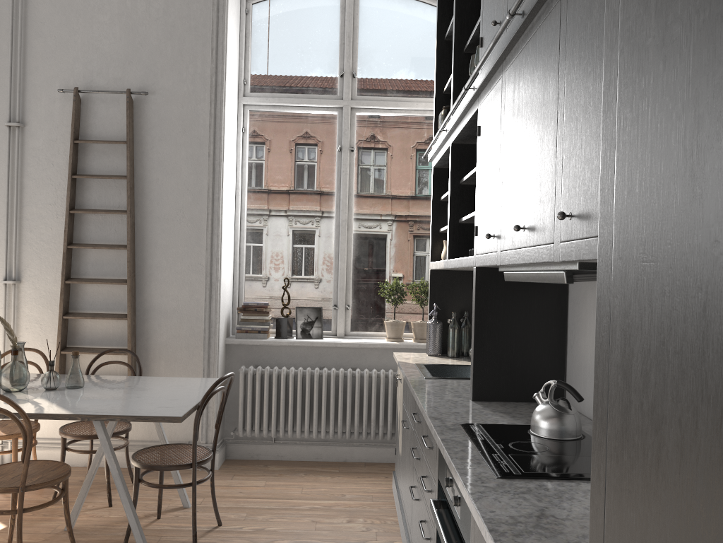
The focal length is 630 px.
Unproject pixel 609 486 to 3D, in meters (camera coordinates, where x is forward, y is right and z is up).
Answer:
(0.79, 0.31, -0.26)

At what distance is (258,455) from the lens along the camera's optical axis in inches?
194

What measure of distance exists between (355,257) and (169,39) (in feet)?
7.14

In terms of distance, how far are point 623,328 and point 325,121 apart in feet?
15.3

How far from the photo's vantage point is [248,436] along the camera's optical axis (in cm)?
479

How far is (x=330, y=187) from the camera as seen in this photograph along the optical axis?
17.0 ft

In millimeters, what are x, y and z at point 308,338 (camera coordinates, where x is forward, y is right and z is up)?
(5002, -420, -490)

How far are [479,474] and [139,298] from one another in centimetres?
358

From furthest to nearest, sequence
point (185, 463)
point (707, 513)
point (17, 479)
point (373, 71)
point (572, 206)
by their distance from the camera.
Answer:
point (373, 71)
point (185, 463)
point (17, 479)
point (572, 206)
point (707, 513)

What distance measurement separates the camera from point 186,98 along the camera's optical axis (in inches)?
184

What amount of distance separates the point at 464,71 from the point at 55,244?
3.20m

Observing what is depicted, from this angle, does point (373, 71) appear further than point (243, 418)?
Yes

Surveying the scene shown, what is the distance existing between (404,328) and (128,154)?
2.53 meters

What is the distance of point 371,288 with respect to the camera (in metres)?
5.20

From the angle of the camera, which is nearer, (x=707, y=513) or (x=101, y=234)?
(x=707, y=513)

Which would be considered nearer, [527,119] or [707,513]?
[707,513]

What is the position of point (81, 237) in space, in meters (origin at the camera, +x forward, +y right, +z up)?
(4.66, -2.08, 0.29)

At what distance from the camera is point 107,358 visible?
4.66m

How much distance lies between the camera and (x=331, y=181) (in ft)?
17.0

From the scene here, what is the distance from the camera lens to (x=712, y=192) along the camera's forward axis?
0.58m

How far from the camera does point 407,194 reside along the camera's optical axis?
205 inches

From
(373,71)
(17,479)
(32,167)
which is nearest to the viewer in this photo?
(17,479)

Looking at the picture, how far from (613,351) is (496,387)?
6.49 ft
